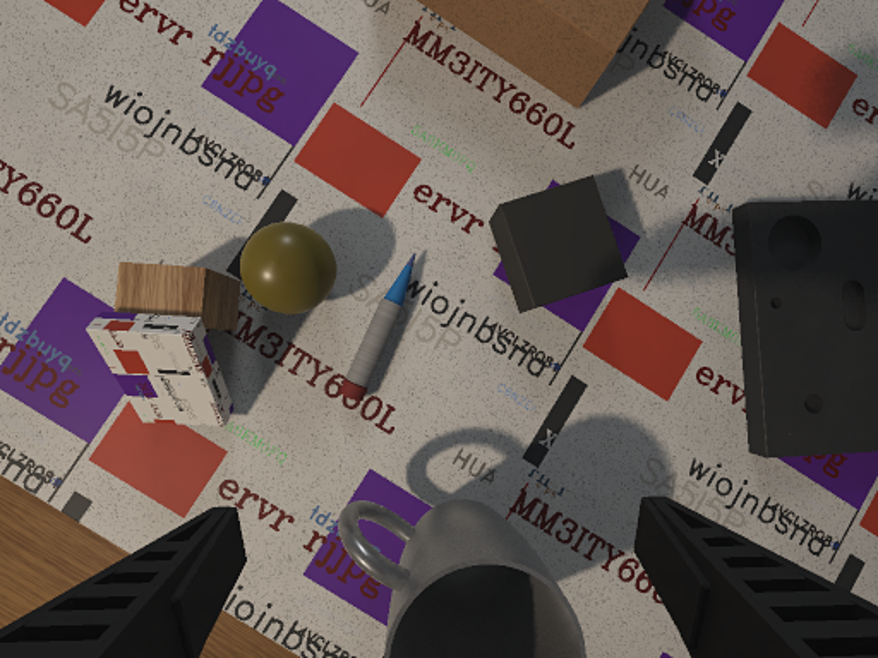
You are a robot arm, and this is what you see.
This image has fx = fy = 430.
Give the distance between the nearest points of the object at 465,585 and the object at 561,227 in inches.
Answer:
4.8 in.
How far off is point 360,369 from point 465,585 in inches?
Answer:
6.2 in.
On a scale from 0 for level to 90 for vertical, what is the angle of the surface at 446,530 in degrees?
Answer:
87°.
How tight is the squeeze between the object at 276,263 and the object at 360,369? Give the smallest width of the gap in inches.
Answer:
1.2 in.
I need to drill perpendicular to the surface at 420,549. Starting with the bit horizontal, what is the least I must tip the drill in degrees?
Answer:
3°.
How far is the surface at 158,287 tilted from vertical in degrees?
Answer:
90°.
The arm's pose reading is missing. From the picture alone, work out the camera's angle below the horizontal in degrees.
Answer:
86°.
